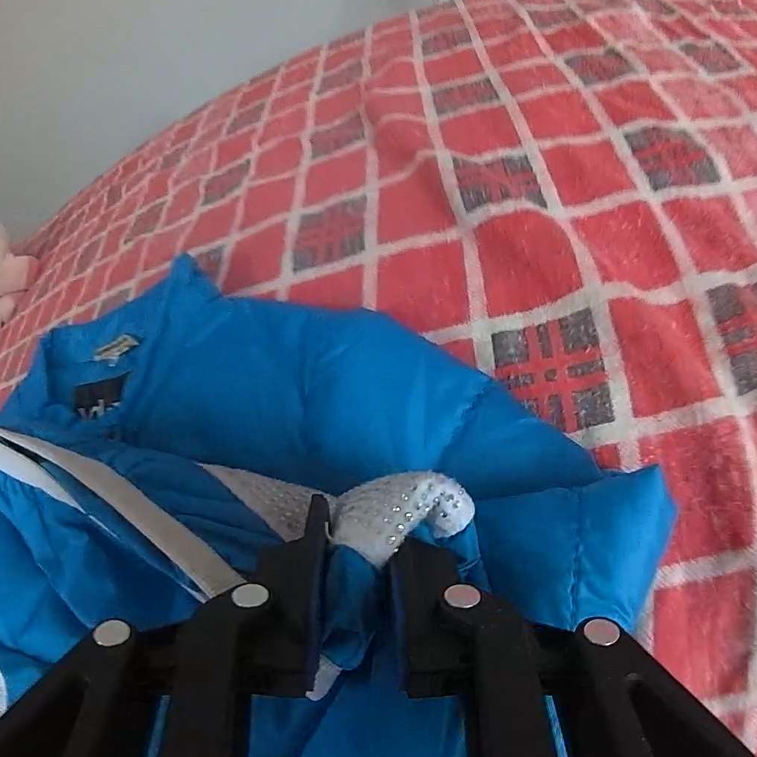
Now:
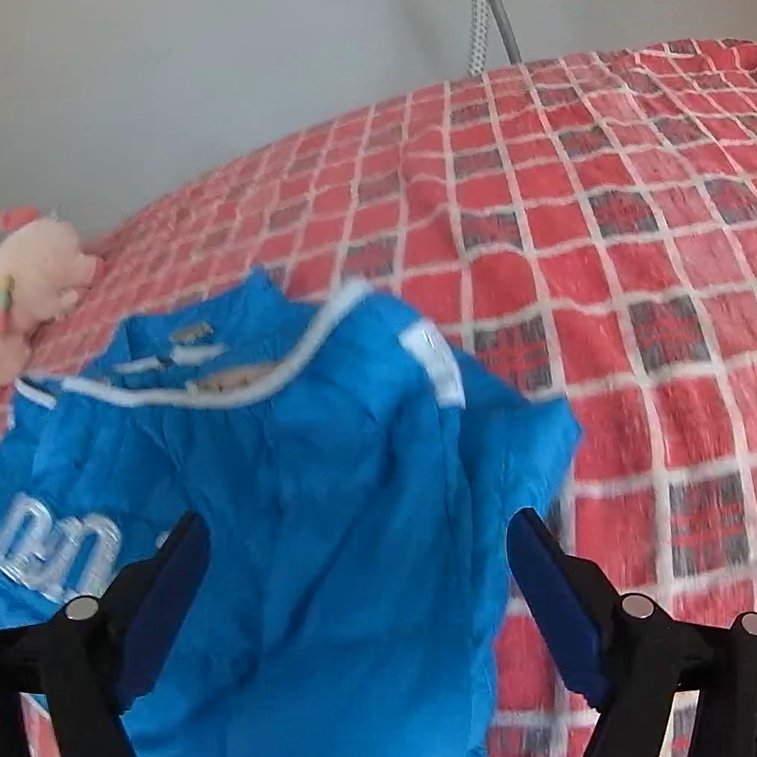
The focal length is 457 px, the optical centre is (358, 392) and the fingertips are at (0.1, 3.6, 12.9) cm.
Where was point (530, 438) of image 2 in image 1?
[608, 541]
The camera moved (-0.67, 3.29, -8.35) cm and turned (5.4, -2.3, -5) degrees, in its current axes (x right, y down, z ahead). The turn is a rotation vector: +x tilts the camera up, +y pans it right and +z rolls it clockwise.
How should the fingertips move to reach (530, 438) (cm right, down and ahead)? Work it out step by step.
In image 1: (608, 541)
Lens distortion: too large to triangulate
Estimated depth: about 16.4 cm
Right of the camera: about 6.5 cm
Down from the camera: about 1.8 cm
From the fingertips = (right, down, depth) - fingertips = (6.5, 1.8, 16.4) - (0.1, 3.6, 12.9) = (6.4, -1.8, 3.5) cm
Between the fingers? no
